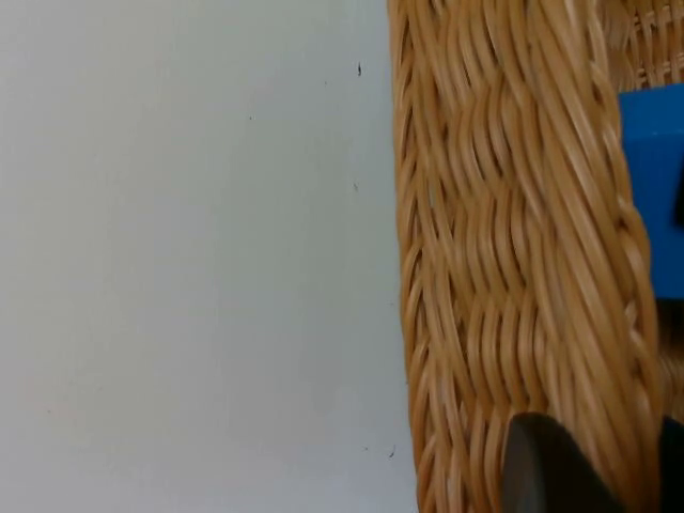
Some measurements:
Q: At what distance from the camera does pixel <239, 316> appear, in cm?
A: Roughly 26.2cm from the viewpoint.
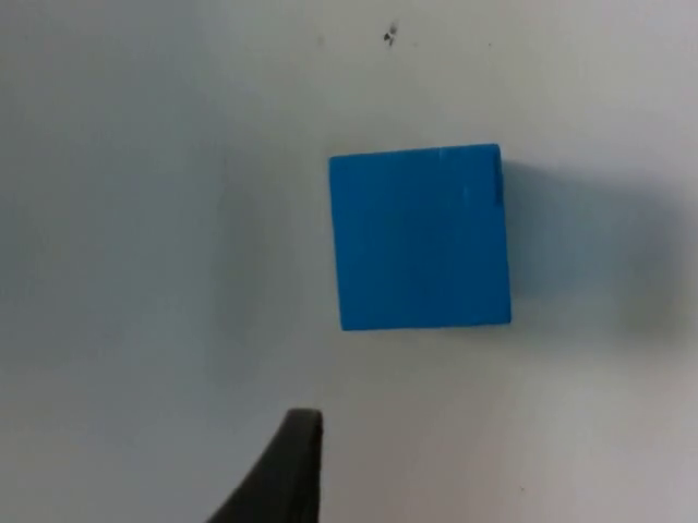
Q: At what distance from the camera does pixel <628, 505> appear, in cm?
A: Roughly 23.8cm from the viewpoint.
